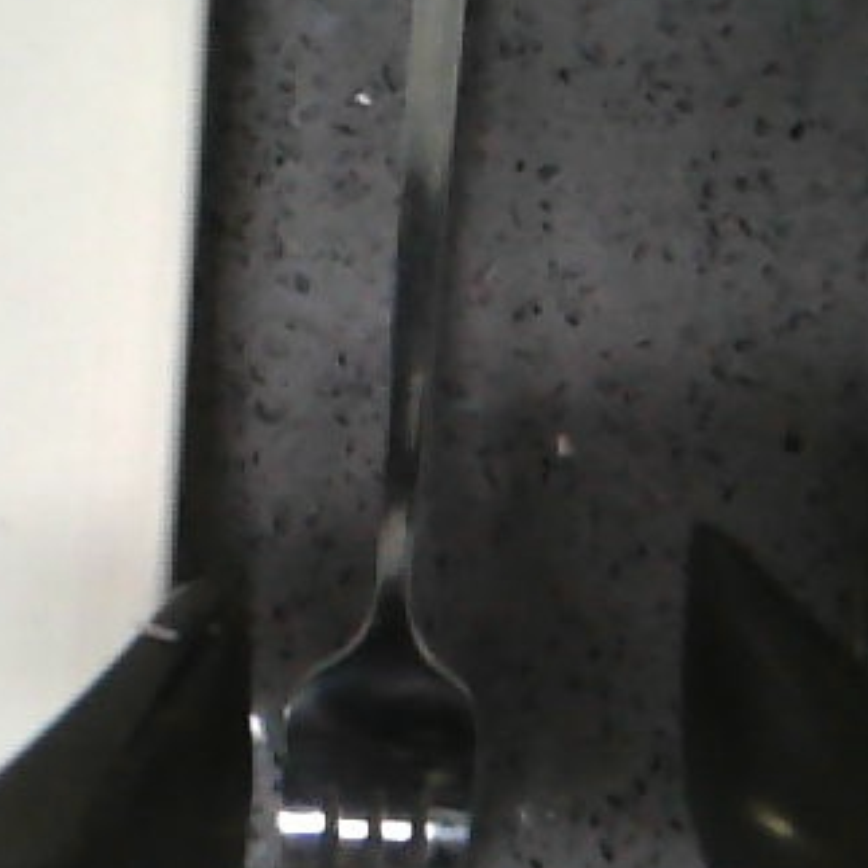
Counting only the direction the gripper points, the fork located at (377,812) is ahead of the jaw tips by three centimetres.
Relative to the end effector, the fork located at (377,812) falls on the left.
